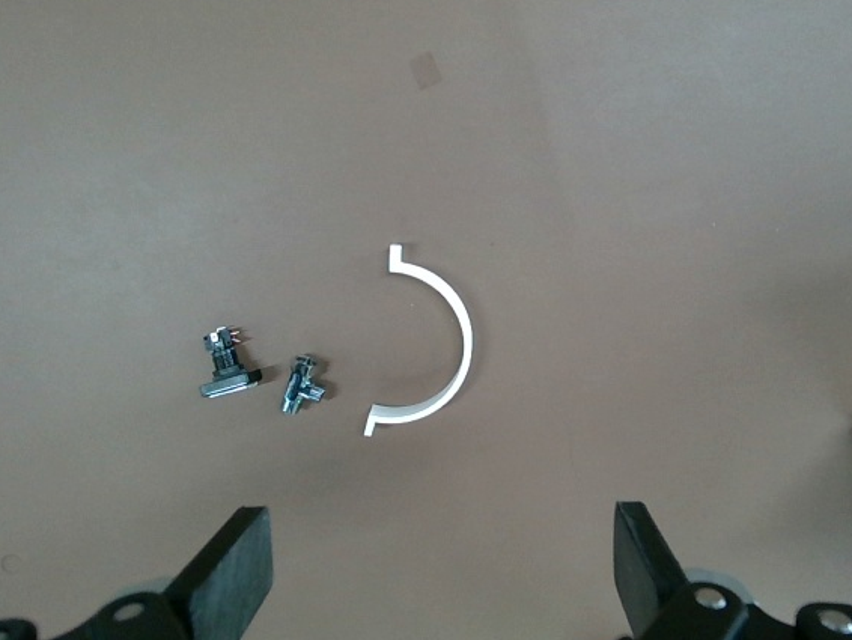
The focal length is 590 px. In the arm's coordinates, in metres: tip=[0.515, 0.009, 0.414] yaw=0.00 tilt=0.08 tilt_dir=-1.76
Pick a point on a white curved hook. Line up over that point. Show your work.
White curved hook: at (381, 414)
Spot straight below the gripper: (478, 287)
Offset right in the picture: about -0.102 m
Offset up in the picture: about -0.129 m
Picture right, in the arm's axes = (cos(yaw), sin(yaw)) = (cos(0.00), sin(0.00)) = (1.000, 0.000)
Picture up, in the arm's axes = (-sin(yaw), cos(yaw)) = (0.000, 1.000)
Move = offset right * picture right + offset up * picture up = -0.102 * (1.000, 0.000) + (-0.129) * (0.000, 1.000) = (-0.102, -0.129) m
Target = tip + move = (0.515, 0.009) + (-0.102, -0.129) = (0.413, -0.120) m
Length of the move = sqrt((-0.102)^2 + (-0.129)^2) = 0.164 m
Lined up already (within 0.02 m)? 0.164 >= 0.02, so no
